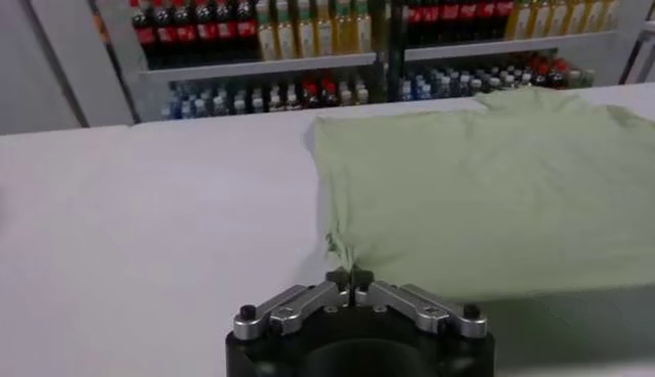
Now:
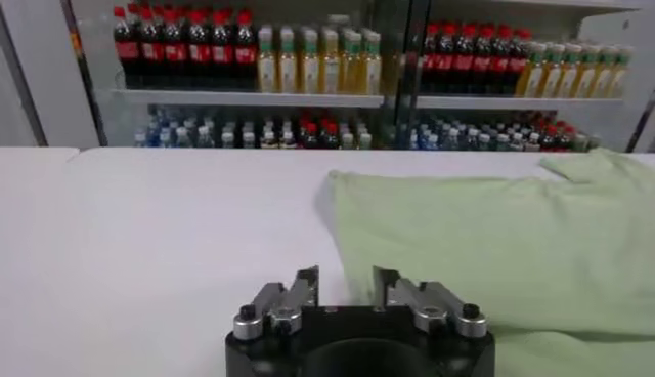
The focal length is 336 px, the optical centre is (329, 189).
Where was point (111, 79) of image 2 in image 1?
[135, 62]
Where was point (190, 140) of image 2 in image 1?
[208, 110]
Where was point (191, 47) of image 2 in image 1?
[199, 27]
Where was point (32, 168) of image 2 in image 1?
[101, 141]
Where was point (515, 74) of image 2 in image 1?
[502, 17]
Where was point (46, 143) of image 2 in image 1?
[87, 124]
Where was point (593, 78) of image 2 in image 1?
[584, 12]
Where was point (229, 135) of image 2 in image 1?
[241, 102]
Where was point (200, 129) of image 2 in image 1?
[215, 99]
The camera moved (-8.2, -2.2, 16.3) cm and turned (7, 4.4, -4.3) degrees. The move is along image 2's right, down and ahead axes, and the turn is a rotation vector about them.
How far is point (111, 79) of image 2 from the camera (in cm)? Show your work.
Same point in image 1: (135, 62)
Lens distortion: small
With the camera's turn undone = (135, 62) rotated by (-7, -4.4, 4.3) degrees = (117, 87)
Parallax in y = 87 - 79 = 8 px, too small to triangulate
Depth by eye ≈ 105.7 cm
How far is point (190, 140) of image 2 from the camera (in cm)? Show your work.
Same point in image 1: (208, 110)
Lens distortion: small
With the camera's turn undone = (208, 110) rotated by (-7, -4.4, 4.3) degrees = (186, 141)
Parallax in x = 186 - 190 = -4 px, too small to triangulate
Depth by eye ≈ 117.1 cm
